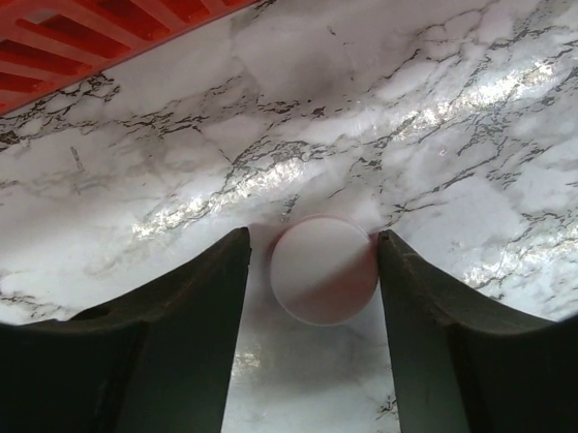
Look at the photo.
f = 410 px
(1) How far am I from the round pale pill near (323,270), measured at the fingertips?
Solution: It measures 1.2 centimeters.
